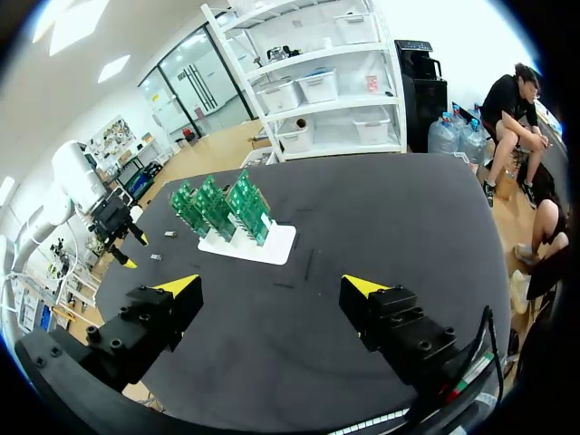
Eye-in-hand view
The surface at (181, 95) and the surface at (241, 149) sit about 2.4 m from each other.
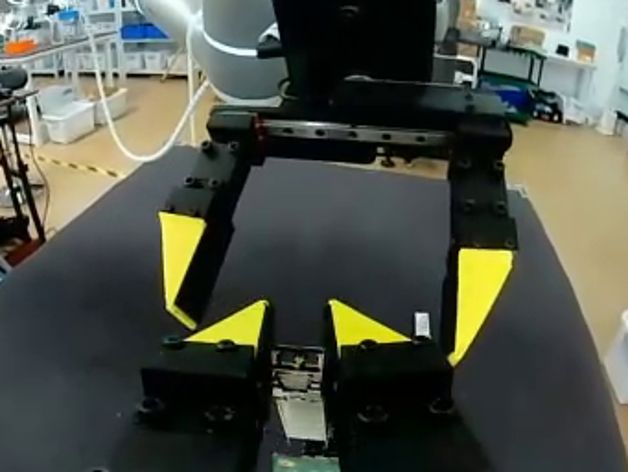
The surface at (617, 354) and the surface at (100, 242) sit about 1.5 m from each other.
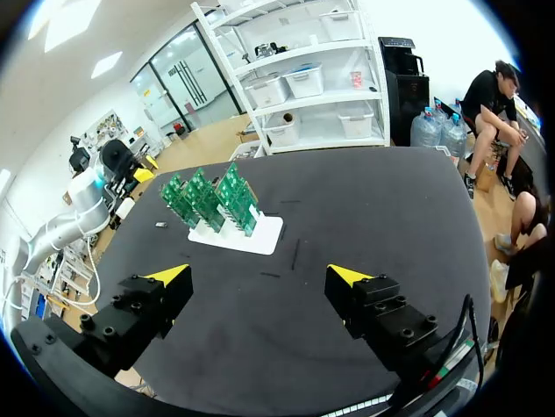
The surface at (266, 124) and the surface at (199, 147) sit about 1.8 m from each other.
